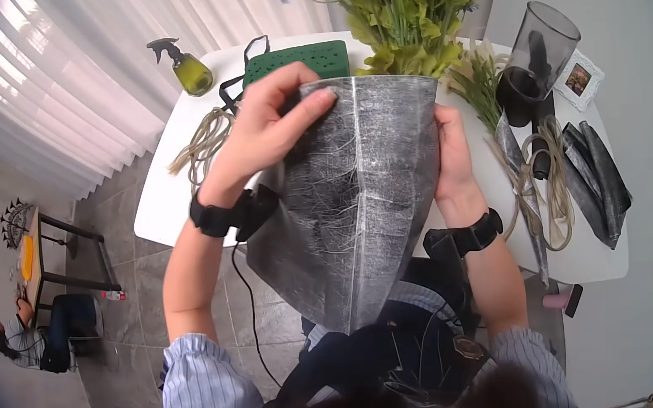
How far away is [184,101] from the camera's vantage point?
621 millimetres

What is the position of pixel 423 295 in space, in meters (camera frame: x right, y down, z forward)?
(0.182, 0.174, 0.442)

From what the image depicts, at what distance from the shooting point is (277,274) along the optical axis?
1.159 ft

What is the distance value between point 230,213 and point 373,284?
0.16 meters

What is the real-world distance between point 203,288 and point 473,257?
32.1cm

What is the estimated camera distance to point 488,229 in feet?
0.83

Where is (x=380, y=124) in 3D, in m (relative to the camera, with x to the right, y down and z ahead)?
(0.041, -0.061, 0.192)

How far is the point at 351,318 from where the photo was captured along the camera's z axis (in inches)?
10.42

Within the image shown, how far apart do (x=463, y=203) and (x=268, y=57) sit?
0.49 meters

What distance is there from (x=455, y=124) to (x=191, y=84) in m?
0.67

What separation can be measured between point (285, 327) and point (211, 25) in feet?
4.82

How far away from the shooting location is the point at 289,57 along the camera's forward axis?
1.600 feet

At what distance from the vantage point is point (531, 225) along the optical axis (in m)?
0.32

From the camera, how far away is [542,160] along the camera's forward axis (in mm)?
346

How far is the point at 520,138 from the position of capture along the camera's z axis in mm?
392

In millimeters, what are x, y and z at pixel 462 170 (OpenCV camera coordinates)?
(131, -32, 223)

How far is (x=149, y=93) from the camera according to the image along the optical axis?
3.467ft

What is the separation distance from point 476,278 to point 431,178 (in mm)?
159
